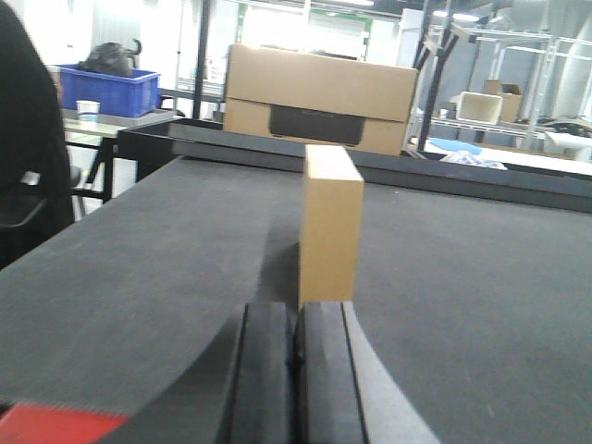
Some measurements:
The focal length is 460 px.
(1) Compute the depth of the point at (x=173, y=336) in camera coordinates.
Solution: 40.3 centimetres
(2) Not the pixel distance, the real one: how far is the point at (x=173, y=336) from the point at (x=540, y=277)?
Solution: 53.7 centimetres
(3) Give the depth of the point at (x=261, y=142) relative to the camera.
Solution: 108.1 centimetres
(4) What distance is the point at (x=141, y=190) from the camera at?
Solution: 83.8 centimetres
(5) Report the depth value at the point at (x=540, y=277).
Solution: 66.9 centimetres
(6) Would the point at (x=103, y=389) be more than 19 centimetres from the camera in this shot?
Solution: Yes
